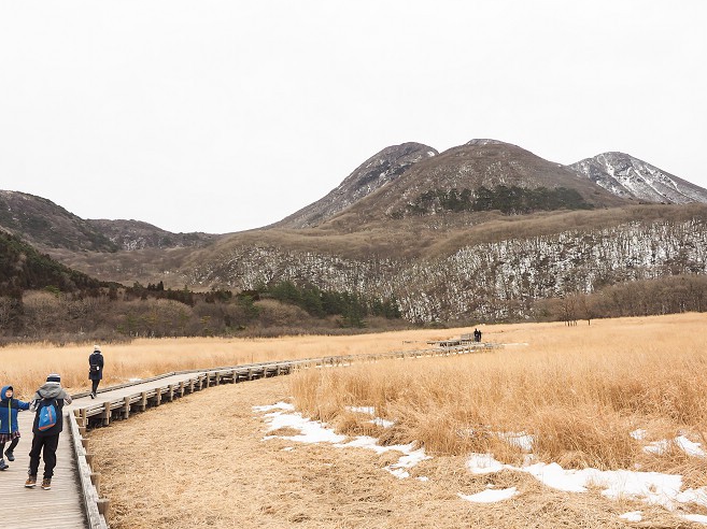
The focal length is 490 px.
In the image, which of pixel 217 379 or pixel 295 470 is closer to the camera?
pixel 295 470

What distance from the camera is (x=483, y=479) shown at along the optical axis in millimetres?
7716

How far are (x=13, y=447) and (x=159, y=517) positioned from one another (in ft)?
12.2

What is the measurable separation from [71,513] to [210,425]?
26.1 ft

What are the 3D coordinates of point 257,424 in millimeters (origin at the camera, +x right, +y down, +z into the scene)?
(-2710, 4517, 14119)

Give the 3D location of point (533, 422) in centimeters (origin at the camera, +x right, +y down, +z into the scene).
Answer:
(316, 277, 879)

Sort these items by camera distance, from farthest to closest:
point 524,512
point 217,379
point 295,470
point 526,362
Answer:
1. point 217,379
2. point 526,362
3. point 295,470
4. point 524,512

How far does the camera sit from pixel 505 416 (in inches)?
373

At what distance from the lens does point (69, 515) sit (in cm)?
664

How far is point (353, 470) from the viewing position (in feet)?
30.1

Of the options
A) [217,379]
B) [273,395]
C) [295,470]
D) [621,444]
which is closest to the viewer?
[621,444]

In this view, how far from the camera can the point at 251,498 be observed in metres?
8.19

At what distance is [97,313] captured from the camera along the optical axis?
5561cm

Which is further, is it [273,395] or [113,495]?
[273,395]

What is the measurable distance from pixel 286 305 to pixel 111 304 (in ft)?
77.8

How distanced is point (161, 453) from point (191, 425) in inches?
127

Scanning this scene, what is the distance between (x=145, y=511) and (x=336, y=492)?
9.82ft

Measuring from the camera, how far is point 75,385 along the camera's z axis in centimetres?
2149

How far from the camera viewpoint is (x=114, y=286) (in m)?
69.0

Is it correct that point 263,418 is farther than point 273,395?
No

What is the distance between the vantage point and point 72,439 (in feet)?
36.2

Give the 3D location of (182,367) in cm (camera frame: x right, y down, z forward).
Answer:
(-961, 577, 2795)

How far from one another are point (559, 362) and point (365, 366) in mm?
6373
